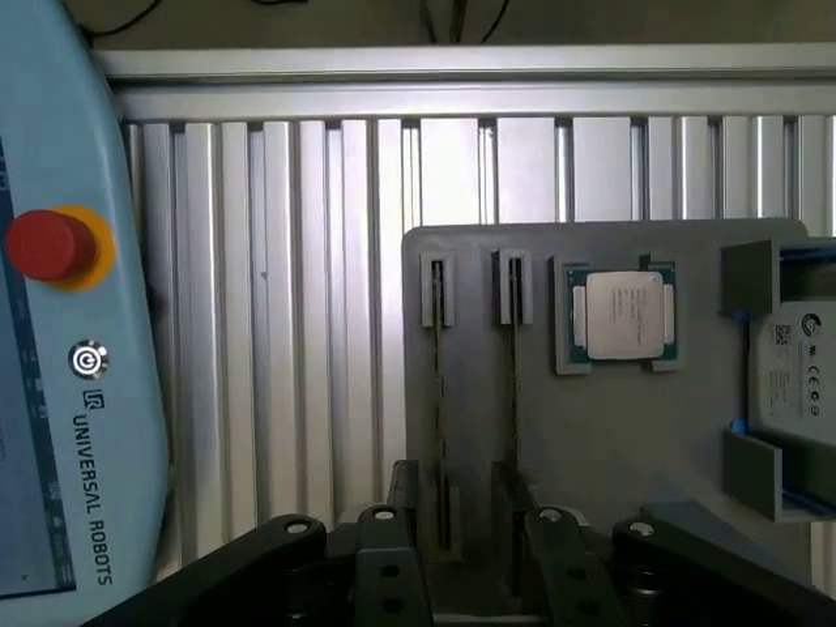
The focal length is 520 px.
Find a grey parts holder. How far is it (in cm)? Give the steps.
Location: (619, 438)
Edges: (406, 399), (742, 396)
Span in pixels = √((742 − 406)² + (399 − 396)²) = 336 px
True span ≈ 17.2 cm
Depth = focal length × true span / span in pixels = 520 × 17.2 / 336 = 26.6 cm
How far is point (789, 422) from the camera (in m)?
0.228
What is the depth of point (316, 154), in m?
0.266
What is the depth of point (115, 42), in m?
1.096
